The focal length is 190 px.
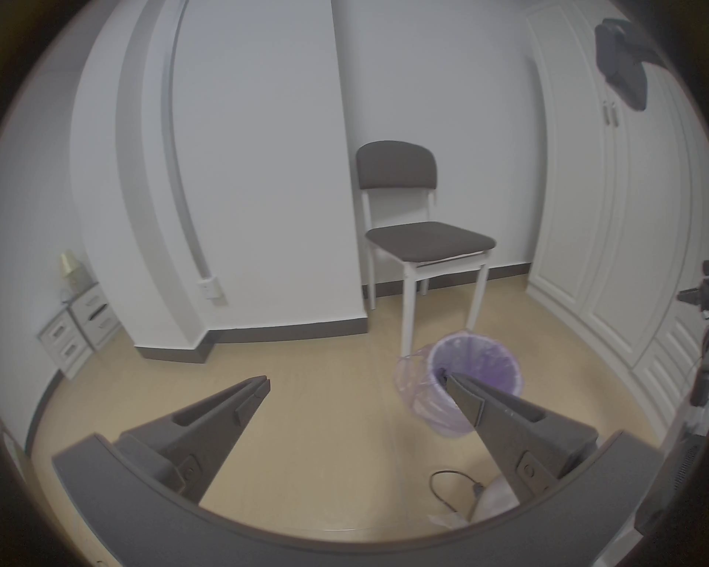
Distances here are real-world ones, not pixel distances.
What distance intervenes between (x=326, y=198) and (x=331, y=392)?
0.660 meters

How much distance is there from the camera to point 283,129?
47.6 cm

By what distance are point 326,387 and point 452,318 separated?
0.668m

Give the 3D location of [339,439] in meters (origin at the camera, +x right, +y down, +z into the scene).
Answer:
(-0.041, 0.453, 0.466)

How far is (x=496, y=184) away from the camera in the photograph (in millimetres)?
851

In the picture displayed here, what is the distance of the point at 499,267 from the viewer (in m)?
1.113

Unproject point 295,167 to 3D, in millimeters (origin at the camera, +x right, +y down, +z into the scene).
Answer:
(-184, -376, 538)

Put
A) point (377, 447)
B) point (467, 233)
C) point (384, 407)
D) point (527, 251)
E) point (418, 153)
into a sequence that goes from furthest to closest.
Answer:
1. point (527, 251)
2. point (418, 153)
3. point (467, 233)
4. point (384, 407)
5. point (377, 447)

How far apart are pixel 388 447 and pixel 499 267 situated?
49.88 inches

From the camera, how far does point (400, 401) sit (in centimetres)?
56.0

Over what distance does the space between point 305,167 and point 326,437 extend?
834mm

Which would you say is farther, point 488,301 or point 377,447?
point 488,301

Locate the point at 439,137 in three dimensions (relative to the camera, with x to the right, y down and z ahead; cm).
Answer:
(41.4, -71.2, 73.4)

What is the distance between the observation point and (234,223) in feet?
1.970

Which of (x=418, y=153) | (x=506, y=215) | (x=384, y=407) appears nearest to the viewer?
(x=384, y=407)

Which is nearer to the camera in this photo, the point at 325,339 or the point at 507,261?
the point at 325,339

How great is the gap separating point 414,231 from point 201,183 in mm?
806

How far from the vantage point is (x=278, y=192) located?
0.571 meters

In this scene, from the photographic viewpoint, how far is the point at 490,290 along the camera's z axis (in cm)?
104.8

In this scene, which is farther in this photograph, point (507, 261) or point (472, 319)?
point (507, 261)

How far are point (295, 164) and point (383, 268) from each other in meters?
0.682

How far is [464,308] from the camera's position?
3.070ft

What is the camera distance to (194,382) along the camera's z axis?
0.621 metres
